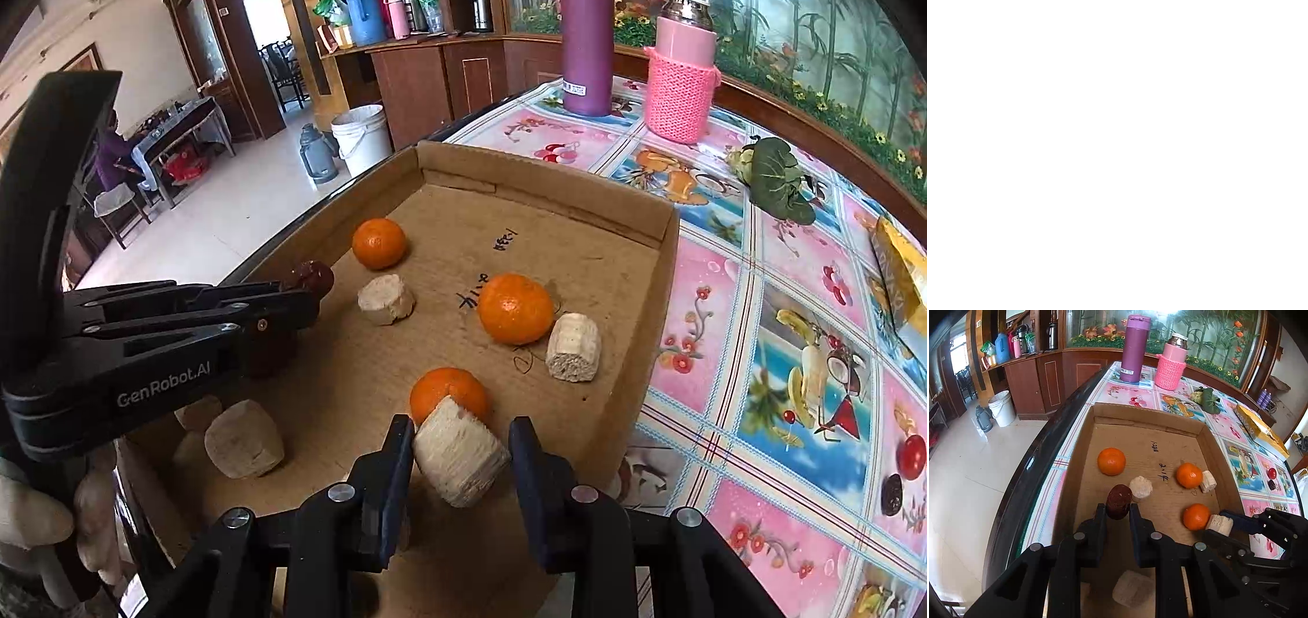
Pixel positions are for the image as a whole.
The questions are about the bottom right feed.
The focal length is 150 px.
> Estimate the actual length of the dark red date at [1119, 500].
Around 3.1 cm, longest side.
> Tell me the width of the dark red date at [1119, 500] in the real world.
Something like 2.0 cm.
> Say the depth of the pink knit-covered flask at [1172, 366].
Roughly 30.6 cm.
